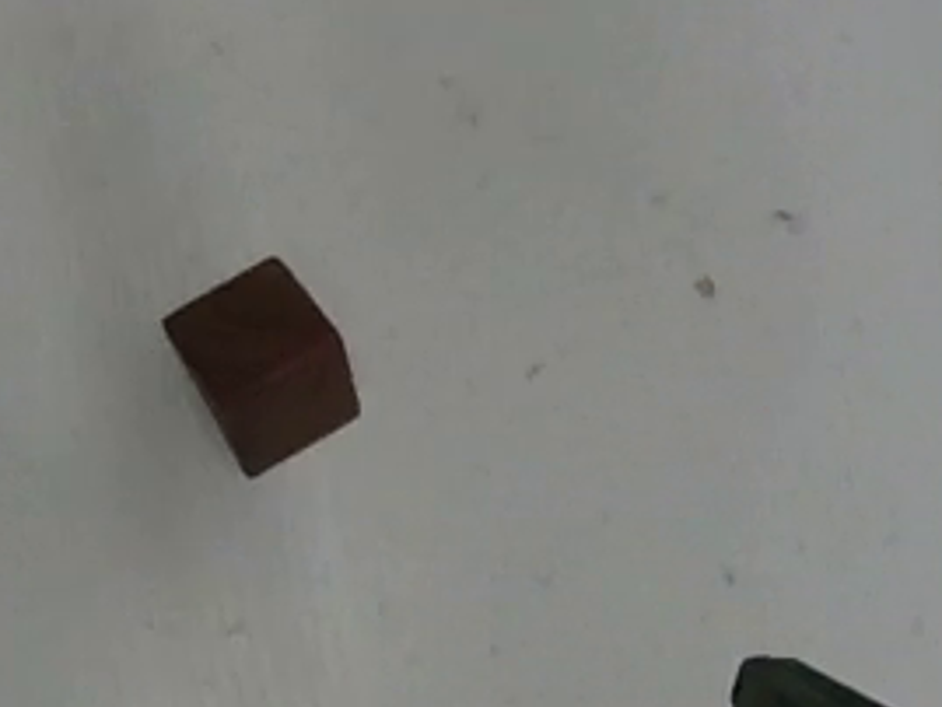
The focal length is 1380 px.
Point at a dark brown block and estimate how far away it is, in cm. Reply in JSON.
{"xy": [257, 341], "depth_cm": 29.0}
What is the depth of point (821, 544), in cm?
34.0
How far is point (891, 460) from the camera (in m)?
0.34
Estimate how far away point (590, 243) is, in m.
0.32
